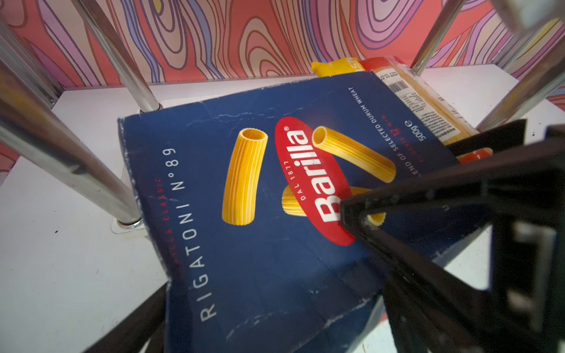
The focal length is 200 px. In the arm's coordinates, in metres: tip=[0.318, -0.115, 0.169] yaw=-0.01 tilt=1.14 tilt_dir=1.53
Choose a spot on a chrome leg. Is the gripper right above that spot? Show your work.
Chrome leg: at (76, 164)
Where the gripper would land: (282, 287)
Error right in the picture ≈ -0.142 m
Error up in the picture ≈ 0.072 m
Picture right, in the arm's axes = (cos(yaw), sin(yaw)) = (cos(-0.01), sin(-0.01)) = (1.000, -0.010)
Picture up, in the arm's axes = (-sin(yaw), cos(yaw)) = (0.010, 1.000)
Move = error right × picture right + error up × picture up = -0.142 × (1.000, -0.010) + 0.072 × (0.010, 1.000) = (-0.141, 0.073) m
Target = tip + move = (0.318, -0.115) + (-0.141, 0.073) = (0.177, -0.042) m
Distance to move = √((-0.141)² + 0.073²) = 0.159 m
Lined up (within 0.02 m)? 0.159 ≥ 0.02, so no
